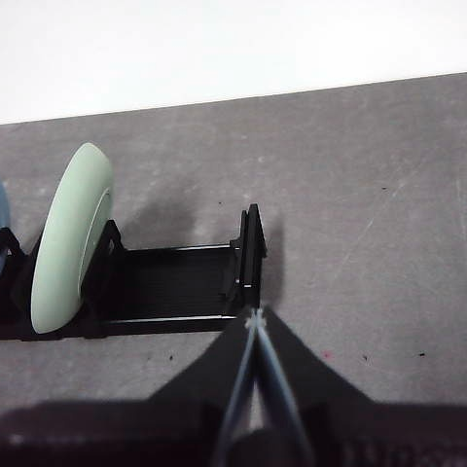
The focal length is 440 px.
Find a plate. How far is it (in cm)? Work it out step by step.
Location: (79, 214)
Edge pixels: (40, 332), (100, 150)
Apparent size = √((100 − 40)² + (332 − 150)²) = 192 px
Real size ≈ 17.7 cm
Distance from the camera = focal length × real size ÷ apparent size = 440 × 17.7 ÷ 192 = 40.6 cm
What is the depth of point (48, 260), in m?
0.359
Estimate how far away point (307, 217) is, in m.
0.573
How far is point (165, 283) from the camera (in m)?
0.518
